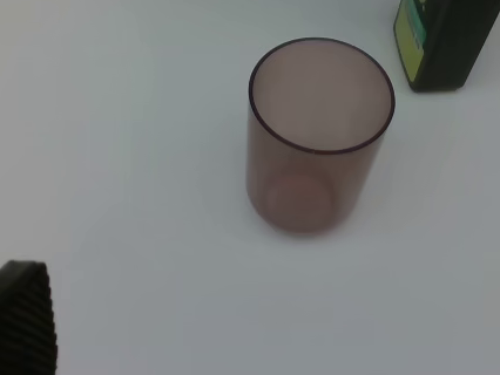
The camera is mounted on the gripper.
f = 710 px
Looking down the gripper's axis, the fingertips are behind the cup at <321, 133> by 26 centimeters.
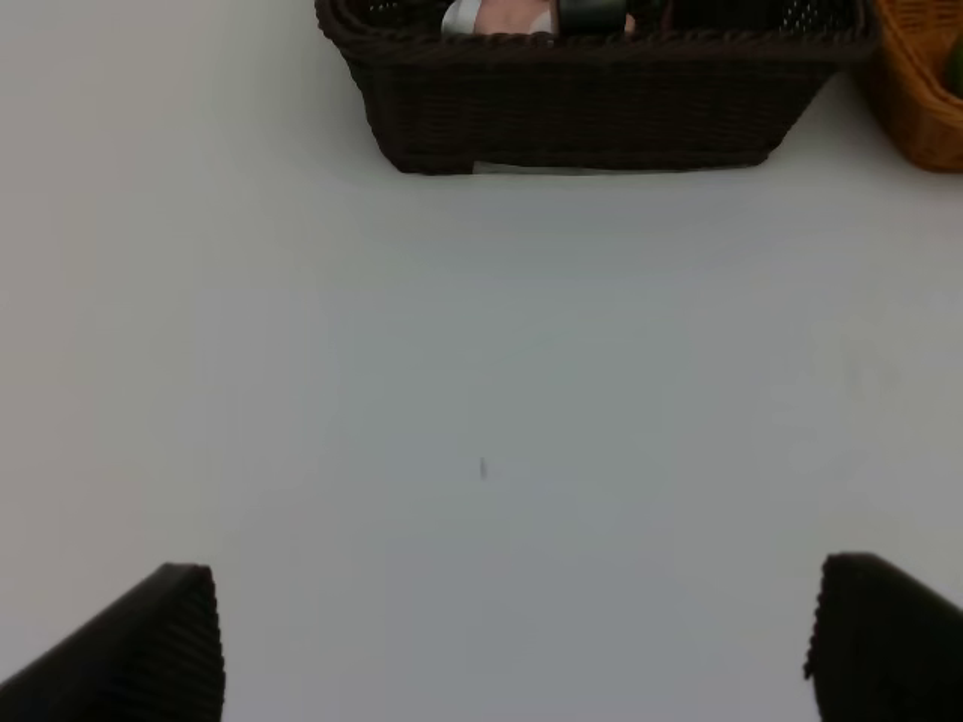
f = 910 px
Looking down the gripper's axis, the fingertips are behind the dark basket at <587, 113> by 43 centimeters.
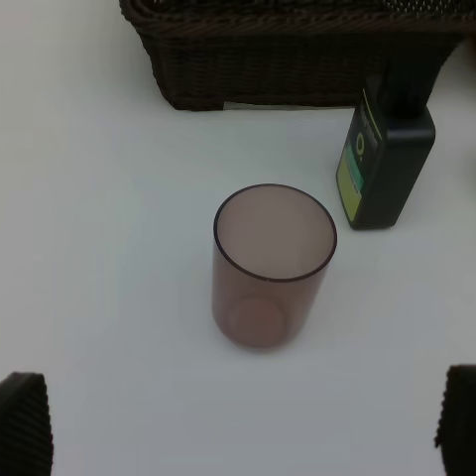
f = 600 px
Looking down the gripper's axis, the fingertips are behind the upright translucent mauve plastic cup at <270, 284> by 18 centimeters.
